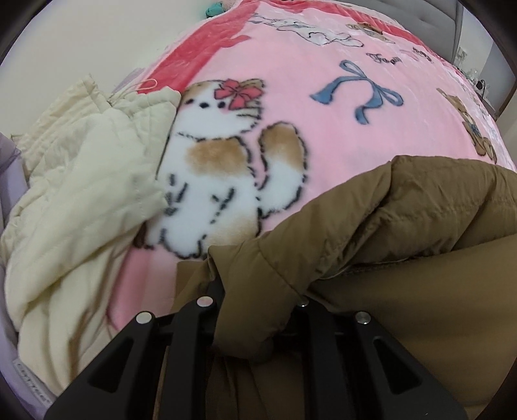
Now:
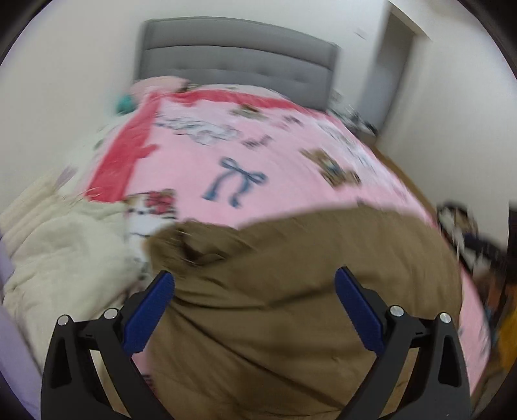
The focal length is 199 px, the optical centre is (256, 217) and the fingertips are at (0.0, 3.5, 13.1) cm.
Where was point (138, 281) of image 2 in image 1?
[161, 218]
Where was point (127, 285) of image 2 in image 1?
[127, 227]
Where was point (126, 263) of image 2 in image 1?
[132, 186]
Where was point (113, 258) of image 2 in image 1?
[108, 173]
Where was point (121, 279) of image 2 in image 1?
[116, 217]
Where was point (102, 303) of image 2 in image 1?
[75, 259]
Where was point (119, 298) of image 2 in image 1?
[114, 247]
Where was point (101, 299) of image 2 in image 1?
[73, 253]
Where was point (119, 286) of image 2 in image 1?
[109, 229]
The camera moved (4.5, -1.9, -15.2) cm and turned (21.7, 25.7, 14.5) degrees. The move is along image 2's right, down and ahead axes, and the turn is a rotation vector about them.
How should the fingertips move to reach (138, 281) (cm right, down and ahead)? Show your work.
Same point in image 1: (161, 218)
Lens distortion: too large to triangulate
Estimated depth ≈ 24.3 cm
Right of the camera ≈ -17.3 cm
Down from the camera ≈ 9.4 cm
From the fingertips = (right, down, depth) - fingertips = (-17.3, 9.4, 24.3) - (0.0, 3.5, 13.1) = (-17.3, 5.9, 11.2) cm
Is that point where the fingertips would close? no
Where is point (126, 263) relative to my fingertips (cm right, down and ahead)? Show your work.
Same point in image 1: (132, 186)
Lens distortion: large, but it mostly cancels out here
With the camera's turn undone = (132, 186) rotated by (-21.7, -25.7, -14.5) degrees = (-69, 340)
Parallax in x = -69 - 126 = -195 px
Pixels from centre = -69 - 256 = -325 px
Depth = (focal length × move right - pixels from centre × move ahead) / parallax = (199 × 4.5 - (-325) × (-15.2)) / (-195) = (895.5 - 4940) / (-195) = -4044.5 / (-195) = 20.7 cm
Right of the camera ≈ -16.4 cm
Down from the camera ≈ 5.8 cm
From the fingertips = (right, down, depth) - fingertips = (-16.4, 5.8, 20.7) - (0.0, 3.5, 13.1) = (-16.4, 2.3, 7.6) cm
Is that point where the fingertips would close? no
